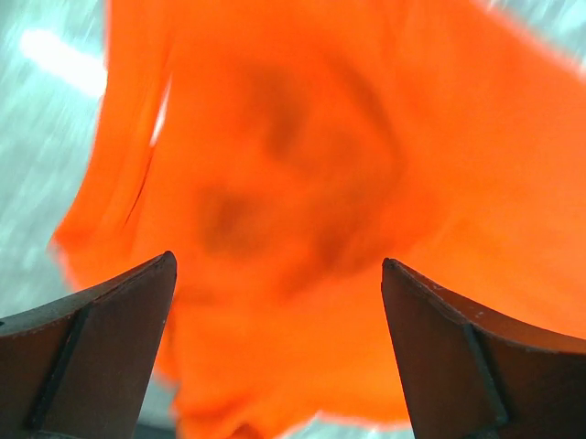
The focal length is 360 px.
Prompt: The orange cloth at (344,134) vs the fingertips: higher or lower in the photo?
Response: higher

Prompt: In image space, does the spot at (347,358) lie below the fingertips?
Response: yes

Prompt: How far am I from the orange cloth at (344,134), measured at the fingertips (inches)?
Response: 3.4 in

